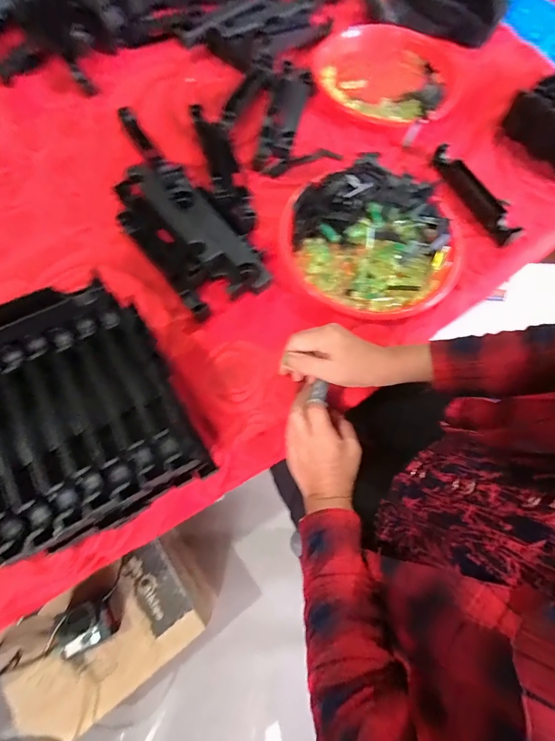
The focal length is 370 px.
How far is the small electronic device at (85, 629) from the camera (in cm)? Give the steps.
Edges: (56, 641), (111, 613)
True span ≈ 10.2 cm
Span in the image = √((111 − 56)² + (641 − 613)²) = 62 px
Distance from the camera = focal length × true span / span in the image = 370 × 10.2 / 62 = 60.9 cm
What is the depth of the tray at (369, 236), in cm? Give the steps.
Edges: (278, 236), (457, 236)
True span ≈ 25.2 cm
Span in the image = 457 − 278 = 179 px
Distance from the camera = focal length × true span / span in the image = 370 × 25.2 / 179 = 52.1 cm
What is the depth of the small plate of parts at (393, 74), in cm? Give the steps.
Edges: (312, 74), (457, 74)
True span ≈ 25.3 cm
Span in the image = 457 − 312 = 145 px
Distance from the camera = focal length × true span / span in the image = 370 × 25.3 / 145 = 64.6 cm
